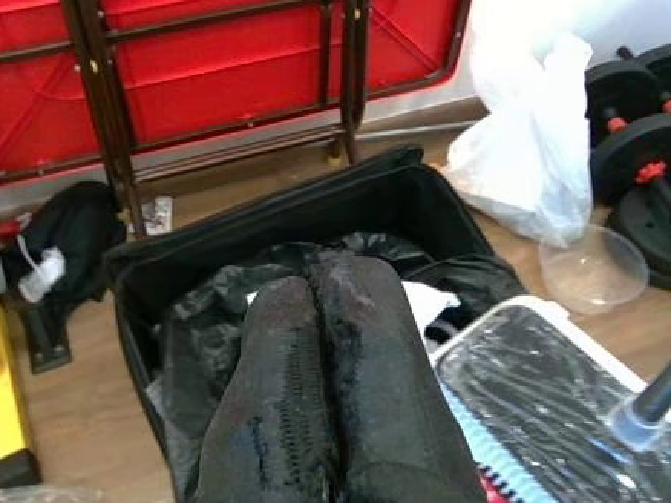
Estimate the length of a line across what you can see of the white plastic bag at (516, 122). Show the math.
Real span ≈ 33.4 cm
Opposite edges: (516, 50), (518, 232)
Apparent span = √((518 − 516)² + (232 − 50)²) = 182 px
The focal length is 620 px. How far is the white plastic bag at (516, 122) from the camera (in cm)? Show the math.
Distance = focal length × real span ÷ apparent span = 620 × 33.4 ÷ 182 = 113.8 cm
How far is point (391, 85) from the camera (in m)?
1.142
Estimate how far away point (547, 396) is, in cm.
46.0
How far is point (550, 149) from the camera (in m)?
1.096
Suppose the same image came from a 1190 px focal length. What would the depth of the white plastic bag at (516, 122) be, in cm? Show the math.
Distance = focal length × real span ÷ apparent span = 1190 × 33.4 ÷ 182 = 218.4 cm
